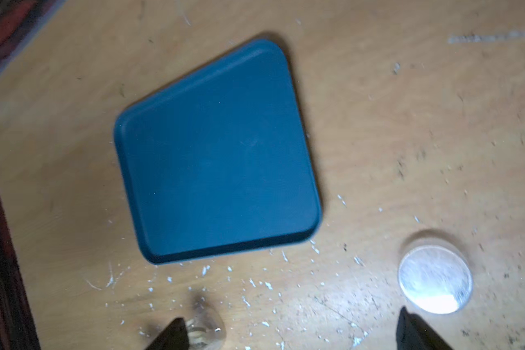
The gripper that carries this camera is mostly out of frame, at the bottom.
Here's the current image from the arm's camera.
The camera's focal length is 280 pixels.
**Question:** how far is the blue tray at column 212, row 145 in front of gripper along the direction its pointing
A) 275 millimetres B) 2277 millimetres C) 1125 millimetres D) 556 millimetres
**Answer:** A) 275 millimetres

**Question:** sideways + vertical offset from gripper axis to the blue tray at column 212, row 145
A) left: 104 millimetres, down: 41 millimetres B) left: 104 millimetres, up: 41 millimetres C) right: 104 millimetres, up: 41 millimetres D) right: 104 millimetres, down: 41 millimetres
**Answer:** A) left: 104 millimetres, down: 41 millimetres

